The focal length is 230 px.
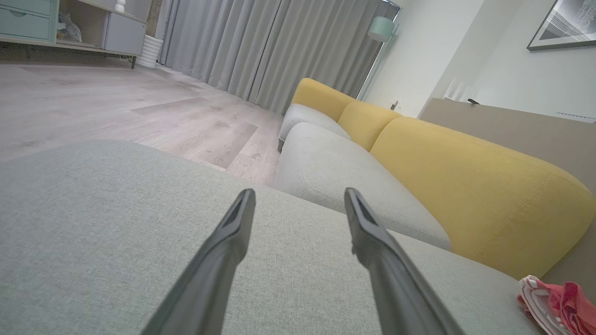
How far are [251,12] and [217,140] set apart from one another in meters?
2.511

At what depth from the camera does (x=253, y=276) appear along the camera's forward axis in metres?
0.227

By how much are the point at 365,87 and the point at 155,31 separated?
2.808 metres

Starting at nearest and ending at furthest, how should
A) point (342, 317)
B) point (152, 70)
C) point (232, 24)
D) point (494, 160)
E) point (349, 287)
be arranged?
point (342, 317), point (349, 287), point (494, 160), point (152, 70), point (232, 24)

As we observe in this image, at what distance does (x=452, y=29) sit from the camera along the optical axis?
1.754 metres

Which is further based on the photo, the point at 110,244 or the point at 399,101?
the point at 399,101

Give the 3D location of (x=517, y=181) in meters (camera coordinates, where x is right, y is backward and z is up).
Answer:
(0.661, -0.656, -0.012)

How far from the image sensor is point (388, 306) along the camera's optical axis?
63 millimetres

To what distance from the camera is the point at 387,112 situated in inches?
68.93

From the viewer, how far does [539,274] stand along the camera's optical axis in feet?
2.257

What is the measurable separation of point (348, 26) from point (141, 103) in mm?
2913

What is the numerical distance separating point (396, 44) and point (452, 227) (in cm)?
279.6

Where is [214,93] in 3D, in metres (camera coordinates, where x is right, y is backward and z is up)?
(-1.085, -2.983, 1.108)

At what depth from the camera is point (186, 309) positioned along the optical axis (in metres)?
0.054

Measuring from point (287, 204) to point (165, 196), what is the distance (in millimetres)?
189

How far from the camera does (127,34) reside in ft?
6.724

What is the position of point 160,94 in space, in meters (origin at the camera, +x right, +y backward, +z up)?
(-1.200, -1.968, 0.729)

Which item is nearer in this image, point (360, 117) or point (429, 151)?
point (429, 151)

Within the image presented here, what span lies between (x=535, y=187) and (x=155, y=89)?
2.561 meters

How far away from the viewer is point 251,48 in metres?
3.227

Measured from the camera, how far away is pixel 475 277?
1.413 feet

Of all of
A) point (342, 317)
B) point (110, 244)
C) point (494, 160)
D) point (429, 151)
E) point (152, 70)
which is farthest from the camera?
point (152, 70)

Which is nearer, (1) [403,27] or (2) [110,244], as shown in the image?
(2) [110,244]
